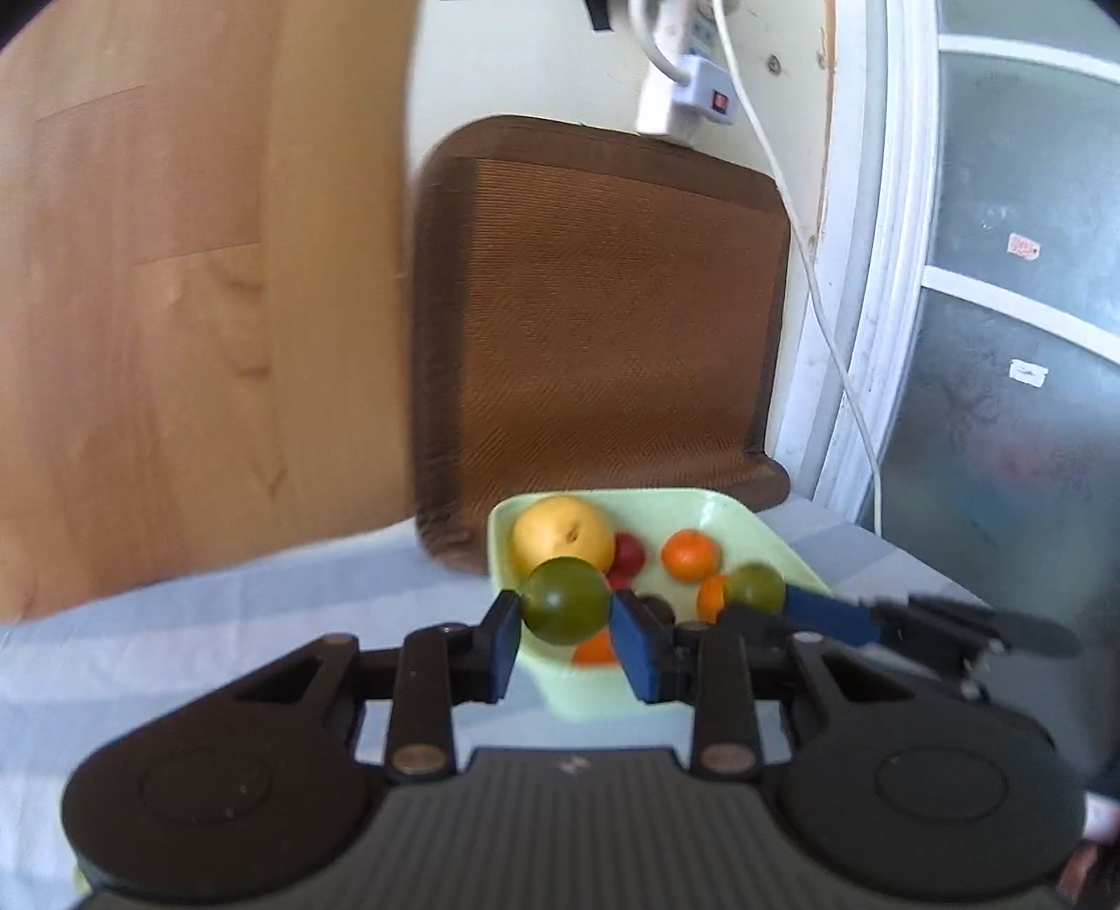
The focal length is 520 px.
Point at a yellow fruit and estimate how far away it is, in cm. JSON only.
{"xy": [558, 526], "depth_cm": 30.4}
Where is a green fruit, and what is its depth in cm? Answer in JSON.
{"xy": [565, 595], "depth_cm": 14.4}
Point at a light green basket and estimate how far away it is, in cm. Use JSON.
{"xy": [581, 693], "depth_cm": 21.7}
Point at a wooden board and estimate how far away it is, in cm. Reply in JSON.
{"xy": [204, 400], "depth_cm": 27.5}
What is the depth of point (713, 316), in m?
0.45
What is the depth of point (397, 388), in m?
0.34
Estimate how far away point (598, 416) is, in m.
0.43
